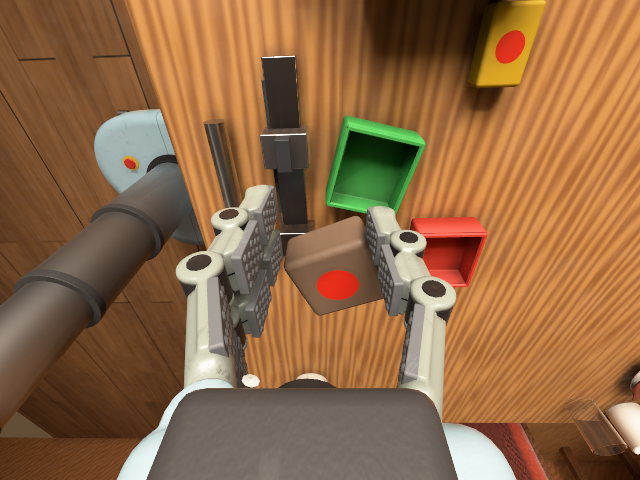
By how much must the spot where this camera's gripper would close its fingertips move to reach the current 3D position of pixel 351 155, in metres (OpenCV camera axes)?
(0.038, -0.099, 0.208)

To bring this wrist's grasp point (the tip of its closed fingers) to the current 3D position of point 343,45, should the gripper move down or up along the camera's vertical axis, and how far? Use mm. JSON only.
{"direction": "up", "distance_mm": 193}

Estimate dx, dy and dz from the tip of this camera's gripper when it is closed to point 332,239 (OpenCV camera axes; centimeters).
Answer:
(0.6, 0.4, 1.0)

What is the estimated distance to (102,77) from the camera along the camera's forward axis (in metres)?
1.004

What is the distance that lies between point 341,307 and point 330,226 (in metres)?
0.050

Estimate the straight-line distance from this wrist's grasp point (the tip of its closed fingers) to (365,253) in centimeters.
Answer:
2.6

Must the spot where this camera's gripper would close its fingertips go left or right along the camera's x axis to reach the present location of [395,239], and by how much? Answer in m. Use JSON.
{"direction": "right", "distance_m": 0.031}

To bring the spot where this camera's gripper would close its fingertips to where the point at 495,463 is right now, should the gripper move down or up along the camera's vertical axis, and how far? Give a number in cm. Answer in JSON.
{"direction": "down", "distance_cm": 4.0}

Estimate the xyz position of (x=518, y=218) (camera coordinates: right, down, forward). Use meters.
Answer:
(0.280, -0.030, 0.406)

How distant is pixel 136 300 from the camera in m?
1.670

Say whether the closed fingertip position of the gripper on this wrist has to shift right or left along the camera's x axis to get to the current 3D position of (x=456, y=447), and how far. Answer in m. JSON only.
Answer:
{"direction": "right", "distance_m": 0.021}

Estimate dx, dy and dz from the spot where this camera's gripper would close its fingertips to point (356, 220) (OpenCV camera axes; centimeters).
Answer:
(1.9, -0.6, 1.5)

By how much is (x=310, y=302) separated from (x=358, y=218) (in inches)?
2.27

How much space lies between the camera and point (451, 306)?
93 mm

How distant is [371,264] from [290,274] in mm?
45

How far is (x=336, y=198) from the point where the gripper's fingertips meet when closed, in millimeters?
232

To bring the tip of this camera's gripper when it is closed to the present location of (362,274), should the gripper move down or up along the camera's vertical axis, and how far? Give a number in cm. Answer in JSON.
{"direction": "down", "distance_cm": 2.4}

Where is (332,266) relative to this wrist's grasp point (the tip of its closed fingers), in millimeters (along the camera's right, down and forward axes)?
(6, 19, 9)

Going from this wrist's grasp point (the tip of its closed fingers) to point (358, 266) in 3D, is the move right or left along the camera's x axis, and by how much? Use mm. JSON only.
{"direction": "right", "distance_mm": 20}

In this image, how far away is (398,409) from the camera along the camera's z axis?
0.032 metres
